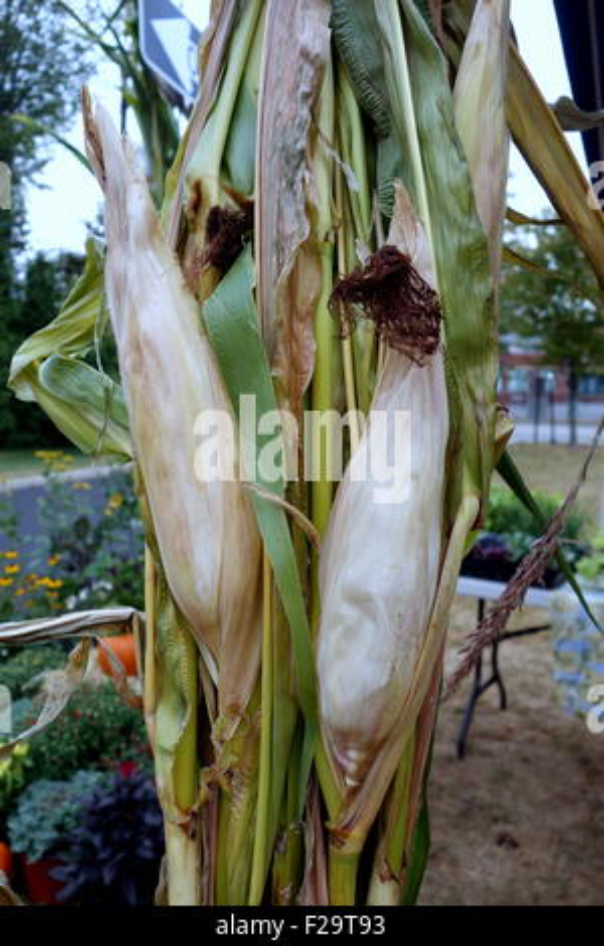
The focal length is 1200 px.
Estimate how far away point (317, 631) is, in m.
0.541
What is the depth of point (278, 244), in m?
0.557
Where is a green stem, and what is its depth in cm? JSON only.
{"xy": [262, 745], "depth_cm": 54.8}
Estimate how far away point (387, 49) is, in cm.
56.8
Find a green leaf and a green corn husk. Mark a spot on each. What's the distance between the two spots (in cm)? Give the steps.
Green leaf: pixel (268, 514), depth ≈ 53.0 cm
Green corn husk: pixel (172, 421), depth ≈ 53.9 cm
Gap in the image plane ≈ 6.0 cm
Depth gap = 53.9 - 53.0 = 0.9 cm
Distance = sqrt(gap in the image plane^2 + depth gap^2) = sqrt(6.0^2 + 0.9^2) = 6.1 cm
